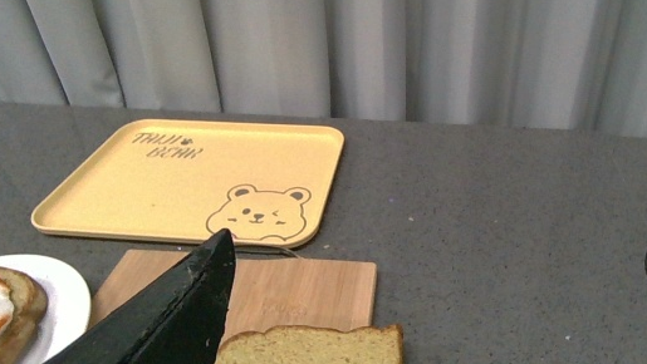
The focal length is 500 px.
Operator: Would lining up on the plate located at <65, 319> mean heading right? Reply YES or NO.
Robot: NO
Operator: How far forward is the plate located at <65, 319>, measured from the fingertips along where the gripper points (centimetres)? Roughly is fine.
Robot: 19
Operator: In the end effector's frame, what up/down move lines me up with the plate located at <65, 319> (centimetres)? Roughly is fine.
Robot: 26 down
